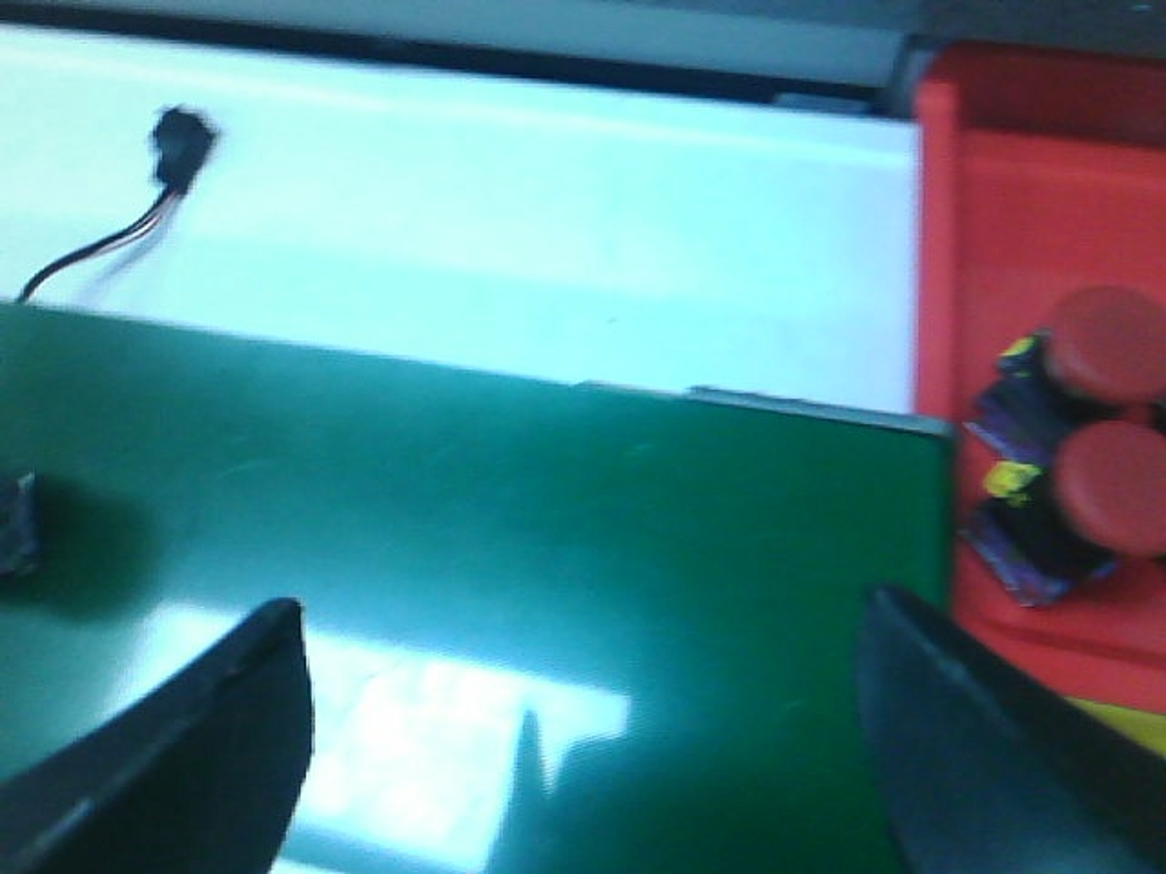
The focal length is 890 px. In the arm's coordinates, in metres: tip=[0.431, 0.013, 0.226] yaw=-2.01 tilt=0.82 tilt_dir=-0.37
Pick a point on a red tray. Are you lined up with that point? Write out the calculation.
Red tray: pixel (1043, 141)
Going straight down, the gripper lands at: (639, 762)
Offset right in the picture ≈ 0.175 m
Offset up in the picture ≈ 0.244 m
Picture right, in the arm's axes = (cos(yaw), sin(yaw)) = (cos(-2.01), sin(-2.01)) = (-0.425, -0.905)
Picture up, in the arm's axes = (-sin(yaw), cos(yaw)) = (0.905, -0.425)
Move = offset right × picture right + offset up × picture up = 0.175 × (-0.425, -0.905) + 0.244 × (0.905, -0.425) = (0.146, -0.262) m
New position = tip + move = (0.431, 0.013) + (0.146, -0.262) = (0.577, -0.249) m
Length of the move = √(0.146² + (-0.262)²) = 0.300 m
Lined up (within 0.02 m)? 0.300 ≥ 0.02, so no
